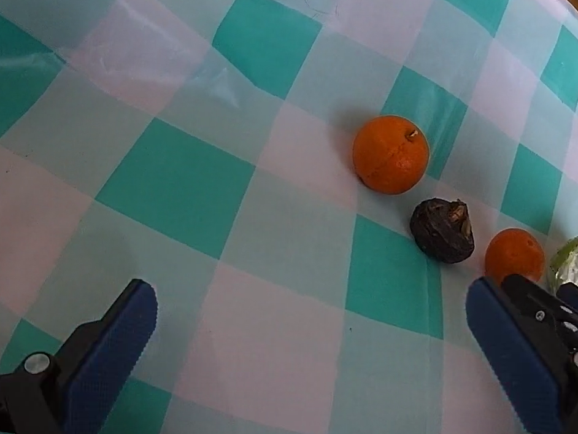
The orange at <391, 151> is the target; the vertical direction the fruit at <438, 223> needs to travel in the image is up.
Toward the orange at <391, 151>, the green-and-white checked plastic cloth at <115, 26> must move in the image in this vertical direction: down.
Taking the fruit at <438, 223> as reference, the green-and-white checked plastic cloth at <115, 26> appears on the left side in the photo.
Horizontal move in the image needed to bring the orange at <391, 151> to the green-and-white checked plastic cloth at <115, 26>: left.
